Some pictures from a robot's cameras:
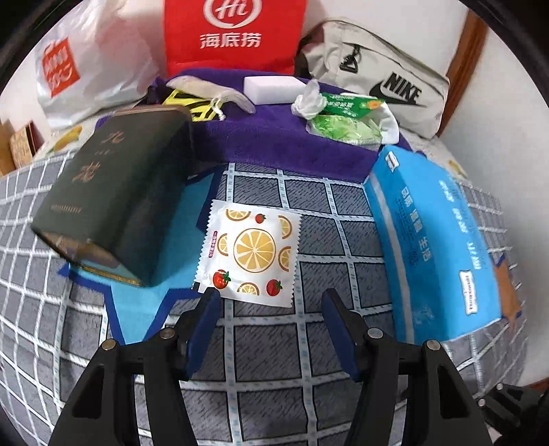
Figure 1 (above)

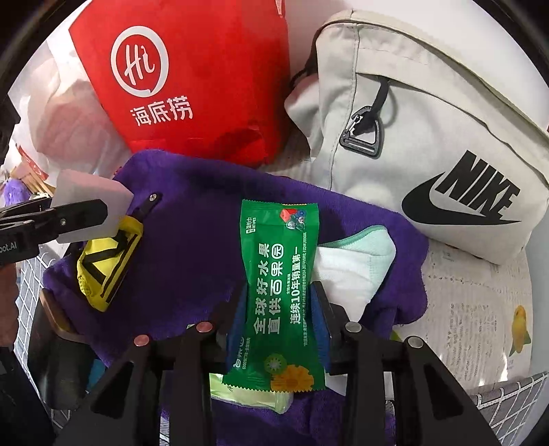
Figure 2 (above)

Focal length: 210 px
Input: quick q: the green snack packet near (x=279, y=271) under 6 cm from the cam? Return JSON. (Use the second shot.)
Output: {"result": false}
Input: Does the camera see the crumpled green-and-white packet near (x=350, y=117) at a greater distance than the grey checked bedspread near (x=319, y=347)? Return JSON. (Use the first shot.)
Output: {"result": true}
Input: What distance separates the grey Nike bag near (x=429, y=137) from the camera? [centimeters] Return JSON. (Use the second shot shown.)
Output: {"result_cm": 11.1}
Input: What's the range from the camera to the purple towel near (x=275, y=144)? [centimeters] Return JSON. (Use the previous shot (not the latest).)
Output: {"result_cm": 16.4}
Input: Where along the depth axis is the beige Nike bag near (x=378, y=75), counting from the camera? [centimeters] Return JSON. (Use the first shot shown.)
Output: {"result_cm": 25.0}
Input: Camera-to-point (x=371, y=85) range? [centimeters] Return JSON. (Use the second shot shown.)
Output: {"result_cm": 11.8}
